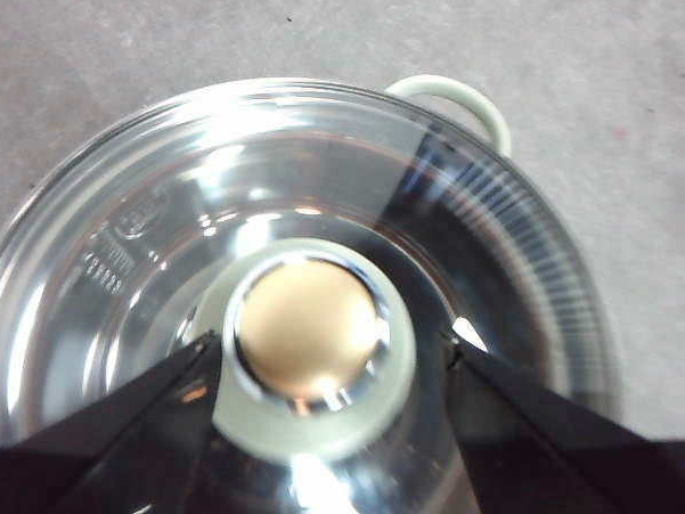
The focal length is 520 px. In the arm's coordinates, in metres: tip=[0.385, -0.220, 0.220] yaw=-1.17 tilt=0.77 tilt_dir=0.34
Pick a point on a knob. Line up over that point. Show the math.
Knob: pixel (303, 443)
Spot straight below the gripper: (326, 352)
Offset right in the image ~ -0.006 m
Offset up in the image ~ -0.021 m
Image right, in the arm's axes = (cos(yaw), sin(yaw)) = (cos(-1.17), sin(-1.17)) = (0.390, -0.921)
Image up, in the arm's axes = (-sin(yaw), cos(yaw)) = (0.921, 0.390)
Move = offset right * image right + offset up * image up = -0.006 * (0.390, -0.921) + (-0.021) * (0.921, 0.390) = (-0.022, -0.003) m
New position = tip + move = (0.385, -0.220) + (-0.022, -0.003) = (0.363, -0.223) m
Length of the move = sqrt((-0.022)**2 + (-0.003)**2) = 0.022 m
Lined up before the move (within 0.02 m)? 0.022 >= 0.02, so no
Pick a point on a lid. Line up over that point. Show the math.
Lid: pixel (162, 229)
Spot straight below the gripper: (326, 352)
Offset right in the image ~ -0.071 m
Offset up in the image ~ 0.071 m
Image right, in the arm's axes = (cos(yaw), sin(yaw)) = (cos(-1.17), sin(-1.17)) = (0.390, -0.921)
Image up, in the arm's axes = (-sin(yaw), cos(yaw)) = (0.921, 0.390)
Move = offset right * image right + offset up * image up = -0.071 * (0.390, -0.921) + 0.071 * (0.921, 0.390) = (0.038, 0.093) m
New position = tip + move = (0.385, -0.220) + (0.038, 0.093) = (0.423, -0.127) m
Length of the move = sqrt(0.038**2 + 0.093**2) = 0.100 m
Lined up before the move (within 0.02 m)? 0.100 >= 0.02, so no
